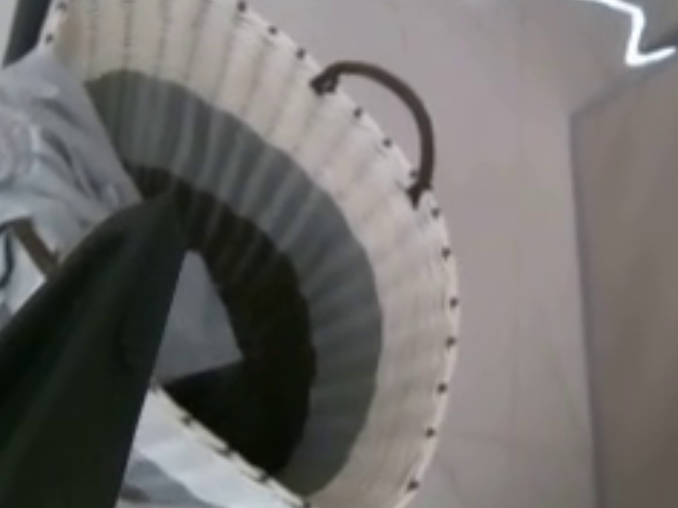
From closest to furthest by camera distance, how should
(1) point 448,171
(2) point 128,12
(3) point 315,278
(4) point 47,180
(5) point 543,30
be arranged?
(4) point 47,180 → (2) point 128,12 → (3) point 315,278 → (1) point 448,171 → (5) point 543,30

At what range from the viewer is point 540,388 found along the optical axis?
4.587 feet

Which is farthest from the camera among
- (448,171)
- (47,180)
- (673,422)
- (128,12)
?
(448,171)

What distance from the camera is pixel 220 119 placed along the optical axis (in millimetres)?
992

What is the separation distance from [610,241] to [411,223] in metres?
0.706

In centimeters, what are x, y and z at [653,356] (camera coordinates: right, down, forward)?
(46.4, 15.1, 133.4)

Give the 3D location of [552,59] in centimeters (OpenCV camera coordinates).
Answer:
(39.5, -35.9, 168.7)

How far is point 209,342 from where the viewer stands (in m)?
1.189

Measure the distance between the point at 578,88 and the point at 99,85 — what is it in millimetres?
998

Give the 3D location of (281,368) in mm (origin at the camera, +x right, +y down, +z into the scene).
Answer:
(-63, 133, 1120)

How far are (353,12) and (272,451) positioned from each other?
2.555 ft

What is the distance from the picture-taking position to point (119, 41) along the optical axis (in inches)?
36.76

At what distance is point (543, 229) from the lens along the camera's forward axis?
1525 mm

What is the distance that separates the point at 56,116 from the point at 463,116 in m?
0.928

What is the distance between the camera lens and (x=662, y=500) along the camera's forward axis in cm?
124.8

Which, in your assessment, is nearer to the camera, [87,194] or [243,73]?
[87,194]

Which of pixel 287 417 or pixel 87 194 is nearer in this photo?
pixel 87 194

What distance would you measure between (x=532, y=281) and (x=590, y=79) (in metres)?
0.469

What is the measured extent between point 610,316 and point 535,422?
214 mm

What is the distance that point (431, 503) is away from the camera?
49.58 inches

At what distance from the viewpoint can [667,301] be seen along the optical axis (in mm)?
1338

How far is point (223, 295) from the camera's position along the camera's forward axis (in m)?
1.218
